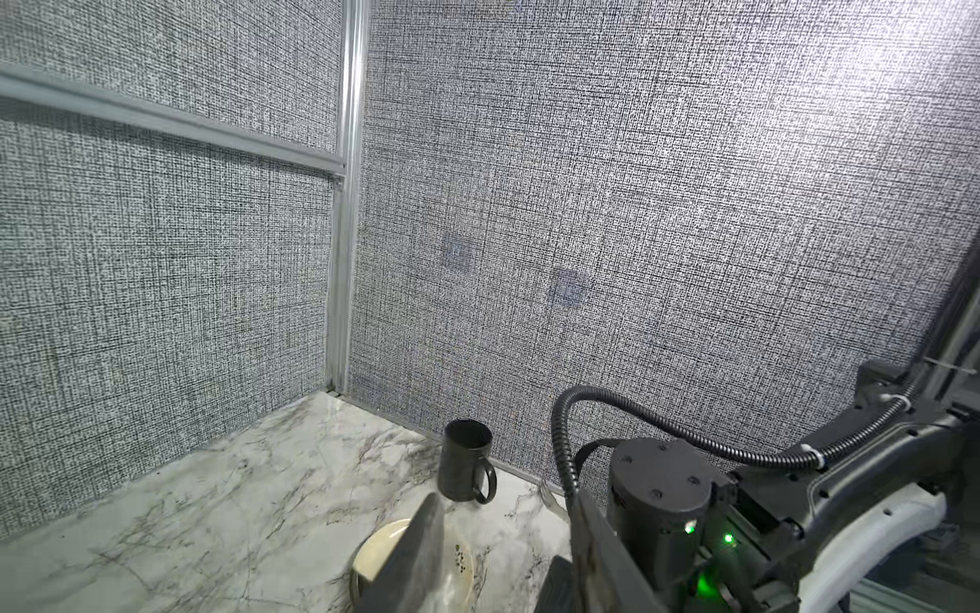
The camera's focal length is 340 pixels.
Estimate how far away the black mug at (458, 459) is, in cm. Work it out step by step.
Real size ≈ 7.9 cm
Edges: (440, 457), (490, 463)
Apparent size = sqrt((490 - 440)^2 + (463 - 457)^2) = 50 px
Depth = focal length * real size / apparent size = 340 * 7.9 / 50 = 53.7 cm
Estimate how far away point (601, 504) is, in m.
0.665
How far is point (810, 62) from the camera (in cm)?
46.5
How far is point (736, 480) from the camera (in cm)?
24.1
